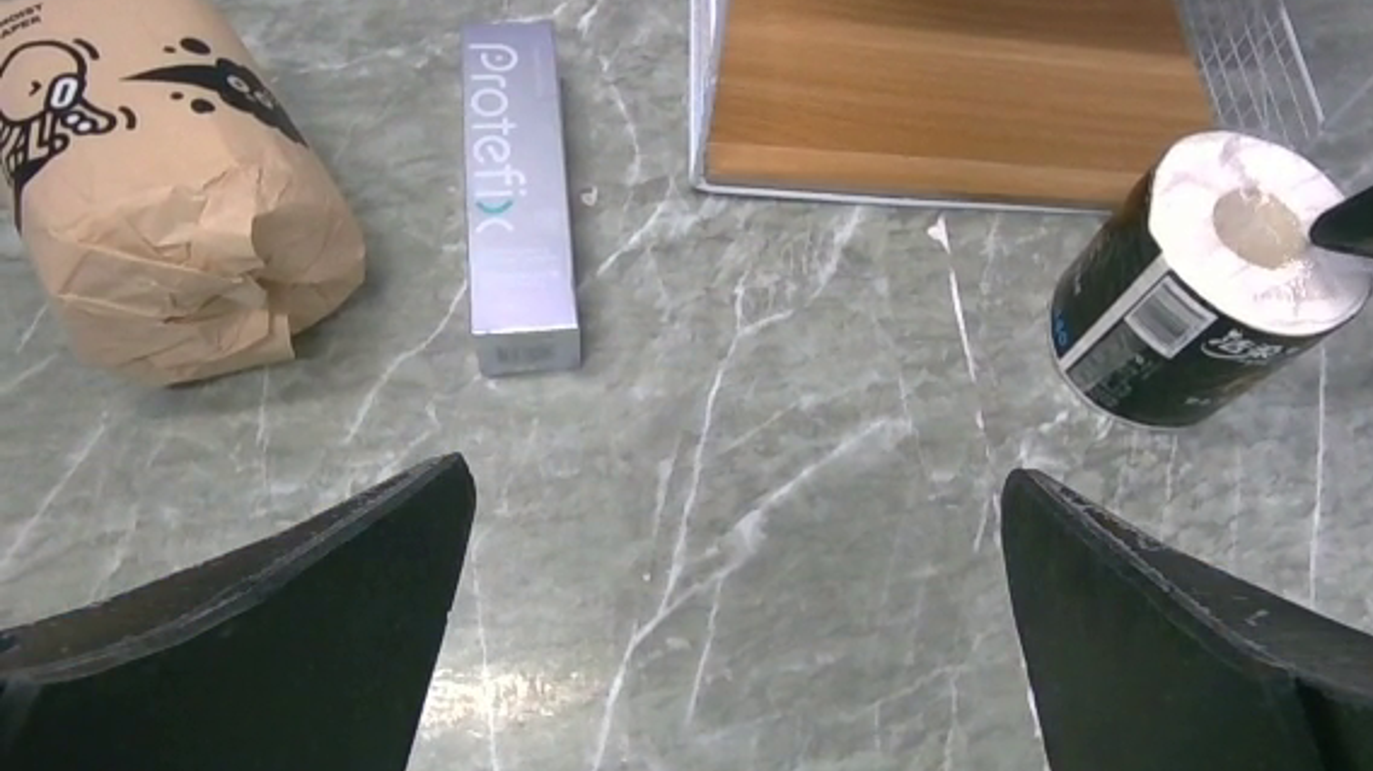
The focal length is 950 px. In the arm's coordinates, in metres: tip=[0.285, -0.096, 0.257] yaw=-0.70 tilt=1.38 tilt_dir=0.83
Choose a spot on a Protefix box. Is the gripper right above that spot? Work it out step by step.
Protefix box: pixel (520, 199)
Spot straight below the gripper: (639, 720)
Gap right in the picture ≈ -0.069 m
Gap up in the picture ≈ 0.206 m
Picture right, in the arm's axes = (cos(yaw), sin(yaw)) = (cos(-0.70), sin(-0.70)) = (0.765, -0.644)
Picture up, in the arm's axes = (-sin(yaw), cos(yaw)) = (0.644, 0.765)
Move = gap right × picture right + gap up × picture up = -0.069 × (0.765, -0.644) + 0.206 × (0.644, 0.765) = (0.080, 0.202) m
New position = tip + move = (0.285, -0.096) + (0.080, 0.202) = (0.365, 0.106) m
Distance to move = √(0.080² + 0.202²) = 0.217 m
Lined up (within 0.02 m)? 0.217 ≥ 0.02, so no
